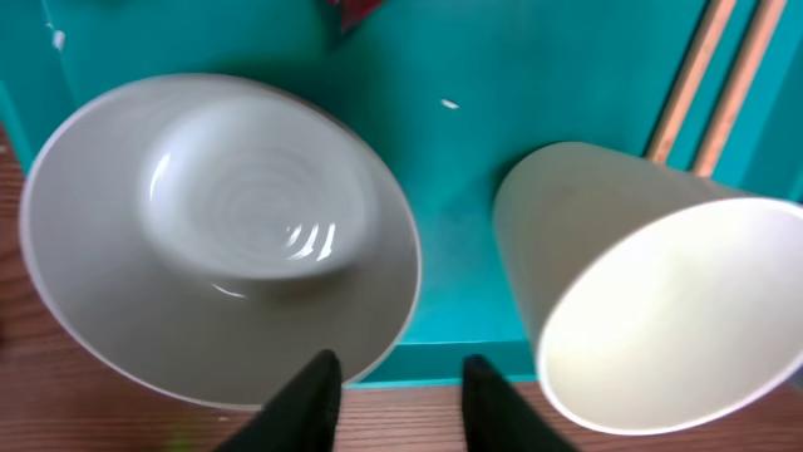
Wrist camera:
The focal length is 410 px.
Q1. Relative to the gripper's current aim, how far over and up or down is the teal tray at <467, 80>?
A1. That's 0.02 metres right and 0.05 metres up.

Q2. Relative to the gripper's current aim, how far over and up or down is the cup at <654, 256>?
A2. That's 0.09 metres right and 0.00 metres up.

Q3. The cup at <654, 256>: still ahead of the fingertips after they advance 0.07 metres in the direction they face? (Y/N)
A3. N

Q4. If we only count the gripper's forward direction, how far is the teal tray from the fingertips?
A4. Close to 0.09 metres.

